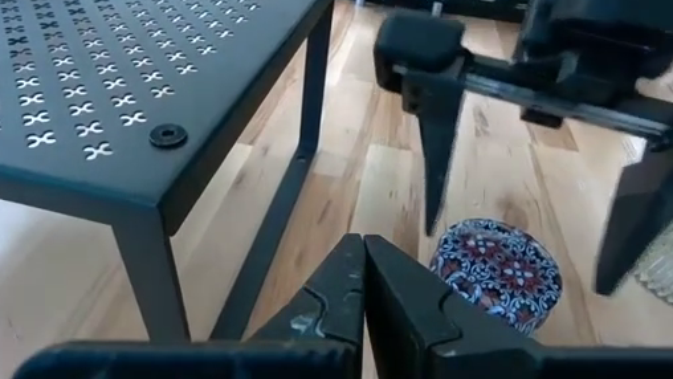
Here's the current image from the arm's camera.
Operator: Does pixel (x=566, y=236) fall at a range of less than 20cm from the camera?
Robot: no
Operator: Does pixel (x=655, y=257) fall at a range of less than 50cm from the camera?
Robot: yes
Operator: Does pixel (x=484, y=88) fall at a range of less than 10cm from the camera?
Robot: no
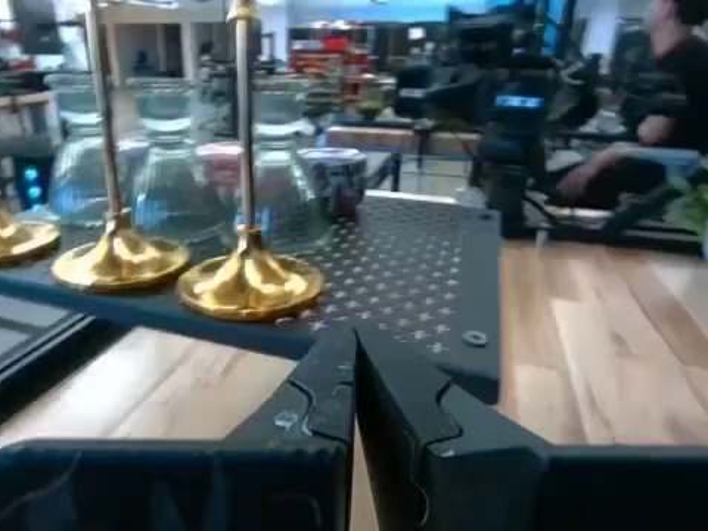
Operator: Does pixel (x=571, y=267) fall at a range of less than 120cm from the camera?
Robot: yes
Operator: Does pixel (x=627, y=285) fall at a range of less than 30cm from the camera?
Robot: no
Operator: Does pixel (x=469, y=409) fall at a range of less than 9cm from the camera?
Robot: yes
